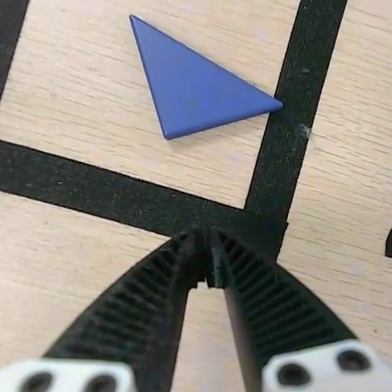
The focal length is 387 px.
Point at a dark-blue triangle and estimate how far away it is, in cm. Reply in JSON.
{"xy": [193, 85], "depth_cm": 14.6}
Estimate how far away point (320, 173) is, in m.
0.16
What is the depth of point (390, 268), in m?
0.16
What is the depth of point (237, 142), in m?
0.16
